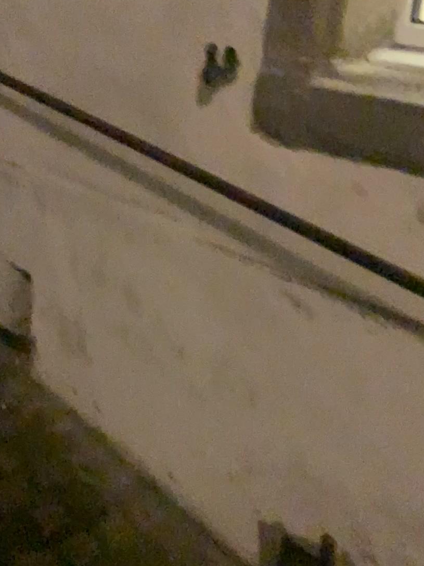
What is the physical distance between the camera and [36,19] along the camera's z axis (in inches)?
74.1

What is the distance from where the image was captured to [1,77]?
6.69ft

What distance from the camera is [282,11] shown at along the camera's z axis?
141 cm

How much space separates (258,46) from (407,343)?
57 centimetres

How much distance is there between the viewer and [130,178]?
1.76 metres

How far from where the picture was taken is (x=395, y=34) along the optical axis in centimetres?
143

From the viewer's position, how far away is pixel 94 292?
1.91 metres

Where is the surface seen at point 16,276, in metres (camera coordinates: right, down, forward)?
(-0.50, -0.02, 2.14)

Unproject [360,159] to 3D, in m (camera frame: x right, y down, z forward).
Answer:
(0.24, -0.20, 1.34)

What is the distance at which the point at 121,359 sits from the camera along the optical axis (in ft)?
6.19

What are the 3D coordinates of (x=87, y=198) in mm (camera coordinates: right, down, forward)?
(-281, -190, 1878)

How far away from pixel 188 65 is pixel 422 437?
80cm

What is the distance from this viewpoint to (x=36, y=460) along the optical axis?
1912 mm

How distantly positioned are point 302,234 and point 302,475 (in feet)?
1.49

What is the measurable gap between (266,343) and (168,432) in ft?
1.30

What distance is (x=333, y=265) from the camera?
1.41 metres
